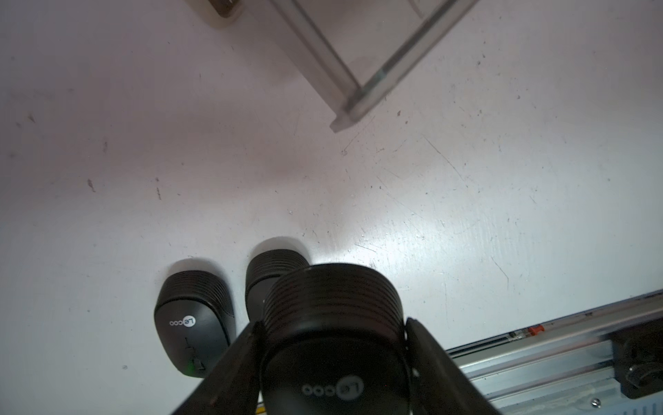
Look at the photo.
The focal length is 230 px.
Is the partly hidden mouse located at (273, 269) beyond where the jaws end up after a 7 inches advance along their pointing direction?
No.

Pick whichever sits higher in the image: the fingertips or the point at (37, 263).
The point at (37, 263).

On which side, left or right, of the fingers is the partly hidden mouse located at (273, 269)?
Left.

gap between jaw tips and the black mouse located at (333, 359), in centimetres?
1.6 centimetres.

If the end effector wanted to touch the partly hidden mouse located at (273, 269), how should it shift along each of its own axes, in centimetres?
Left by 4.8 centimetres / down by 4.2 centimetres / forward by 8.4 centimetres.

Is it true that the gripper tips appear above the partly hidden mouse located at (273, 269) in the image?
No.

